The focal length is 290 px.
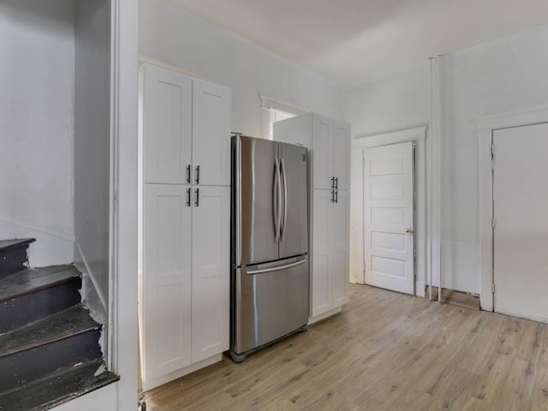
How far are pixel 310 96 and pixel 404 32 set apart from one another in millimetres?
1404

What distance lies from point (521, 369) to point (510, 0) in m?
3.20

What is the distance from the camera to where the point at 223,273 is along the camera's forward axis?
2.41m

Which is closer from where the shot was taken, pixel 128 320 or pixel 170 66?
pixel 128 320

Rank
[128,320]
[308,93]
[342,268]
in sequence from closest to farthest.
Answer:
[128,320] < [342,268] < [308,93]

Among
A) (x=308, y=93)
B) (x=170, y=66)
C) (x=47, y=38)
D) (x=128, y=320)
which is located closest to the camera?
(x=128, y=320)

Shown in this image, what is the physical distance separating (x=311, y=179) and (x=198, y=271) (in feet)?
5.00

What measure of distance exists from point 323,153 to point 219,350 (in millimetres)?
2174

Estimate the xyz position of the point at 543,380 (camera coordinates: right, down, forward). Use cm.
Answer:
(199, 129, 215)

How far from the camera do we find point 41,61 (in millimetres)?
1736

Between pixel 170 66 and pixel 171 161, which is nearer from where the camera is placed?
pixel 171 161

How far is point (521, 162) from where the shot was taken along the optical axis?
129 inches

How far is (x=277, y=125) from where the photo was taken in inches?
138

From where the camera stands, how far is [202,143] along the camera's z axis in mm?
2272

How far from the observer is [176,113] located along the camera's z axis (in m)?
2.14

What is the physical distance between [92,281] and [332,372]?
1.83 m

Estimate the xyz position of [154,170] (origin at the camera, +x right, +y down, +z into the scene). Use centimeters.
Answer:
(-83, -24, 202)

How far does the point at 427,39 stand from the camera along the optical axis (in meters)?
3.38

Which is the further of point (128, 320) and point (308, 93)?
point (308, 93)

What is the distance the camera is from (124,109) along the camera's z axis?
1272 mm

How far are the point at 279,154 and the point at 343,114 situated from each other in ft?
8.50

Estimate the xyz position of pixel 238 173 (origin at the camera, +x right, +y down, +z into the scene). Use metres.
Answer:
(-0.30, -0.27, 2.44)

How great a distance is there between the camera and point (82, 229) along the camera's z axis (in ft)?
5.61
